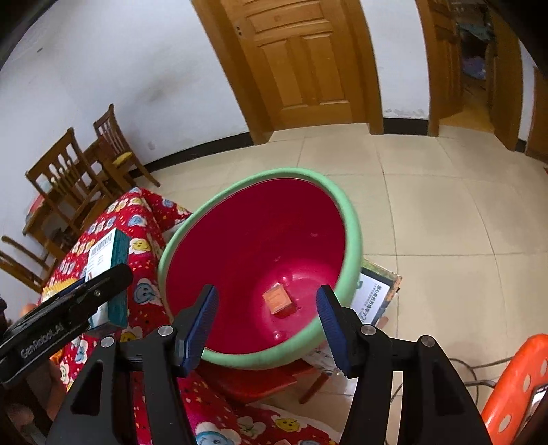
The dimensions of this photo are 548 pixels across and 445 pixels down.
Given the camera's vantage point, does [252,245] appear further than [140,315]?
Yes

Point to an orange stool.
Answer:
(514,387)

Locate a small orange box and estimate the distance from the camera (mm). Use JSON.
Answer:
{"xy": [278, 300], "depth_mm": 388}

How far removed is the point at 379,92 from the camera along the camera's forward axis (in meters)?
0.97

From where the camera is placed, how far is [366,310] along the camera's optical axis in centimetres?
35.3

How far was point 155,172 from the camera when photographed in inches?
80.69

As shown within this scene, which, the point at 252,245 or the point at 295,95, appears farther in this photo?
the point at 295,95

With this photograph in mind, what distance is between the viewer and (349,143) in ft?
4.01

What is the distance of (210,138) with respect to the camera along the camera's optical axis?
163.6 cm

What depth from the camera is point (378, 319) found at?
343 mm

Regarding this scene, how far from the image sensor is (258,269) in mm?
417

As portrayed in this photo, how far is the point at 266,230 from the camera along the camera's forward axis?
356mm

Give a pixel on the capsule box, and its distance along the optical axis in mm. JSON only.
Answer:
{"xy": [118, 250], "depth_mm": 143}

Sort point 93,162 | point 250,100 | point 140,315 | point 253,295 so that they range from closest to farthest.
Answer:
point 140,315
point 253,295
point 93,162
point 250,100

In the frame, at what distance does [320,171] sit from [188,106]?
3.911 feet

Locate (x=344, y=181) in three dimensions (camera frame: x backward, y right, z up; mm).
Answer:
(-1018, 387, 273)

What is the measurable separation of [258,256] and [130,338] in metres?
0.28

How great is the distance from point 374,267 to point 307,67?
1451mm

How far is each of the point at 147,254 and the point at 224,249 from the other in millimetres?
137

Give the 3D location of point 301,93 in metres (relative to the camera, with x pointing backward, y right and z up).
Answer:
(-1.320, 0.241, 1.056)
